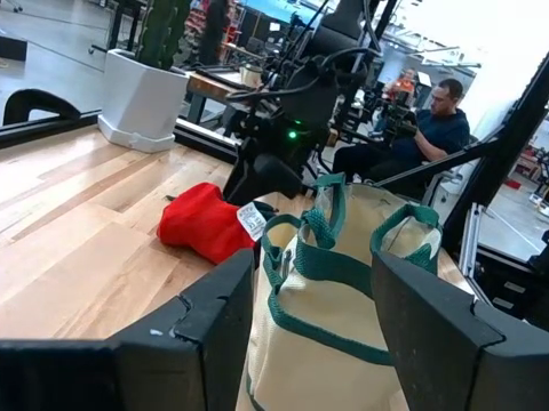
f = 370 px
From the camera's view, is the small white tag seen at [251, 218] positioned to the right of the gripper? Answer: No.
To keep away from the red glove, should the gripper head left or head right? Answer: Right.
